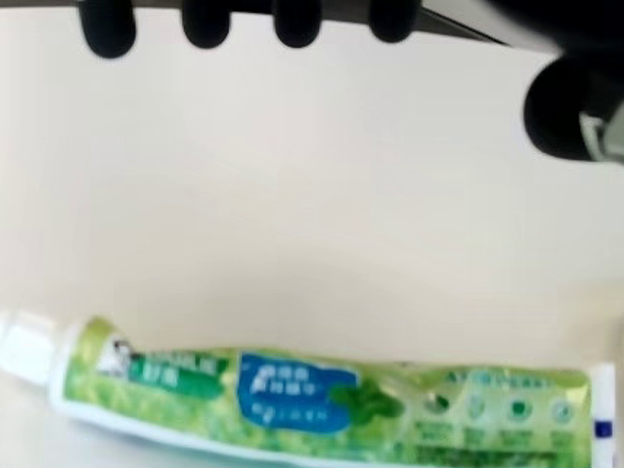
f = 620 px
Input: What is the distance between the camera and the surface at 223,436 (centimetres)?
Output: 12.7 centimetres
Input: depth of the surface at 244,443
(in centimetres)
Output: 12.8 centimetres
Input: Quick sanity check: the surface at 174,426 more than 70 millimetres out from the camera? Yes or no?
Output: yes
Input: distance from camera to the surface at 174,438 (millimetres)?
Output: 127 millimetres
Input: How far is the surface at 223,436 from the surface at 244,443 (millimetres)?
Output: 5 millimetres
